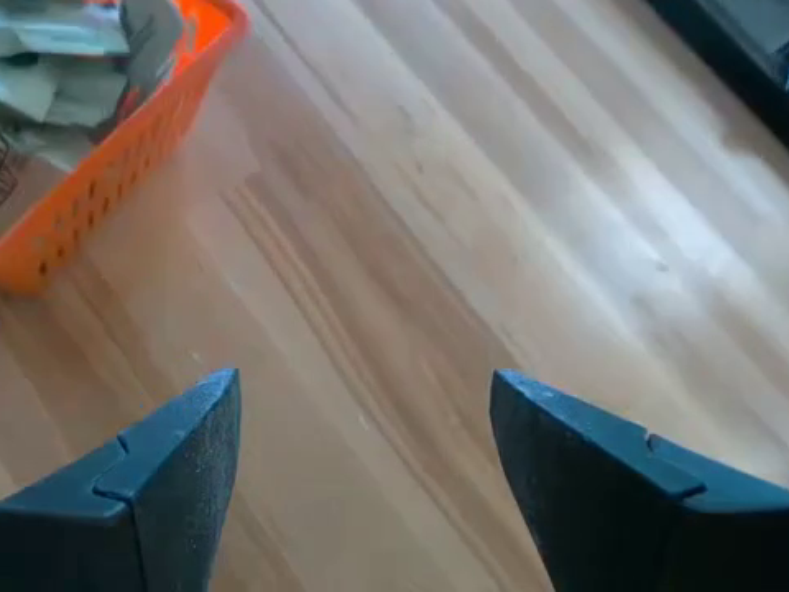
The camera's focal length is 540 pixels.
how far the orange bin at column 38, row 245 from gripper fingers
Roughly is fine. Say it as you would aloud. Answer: Nine centimetres
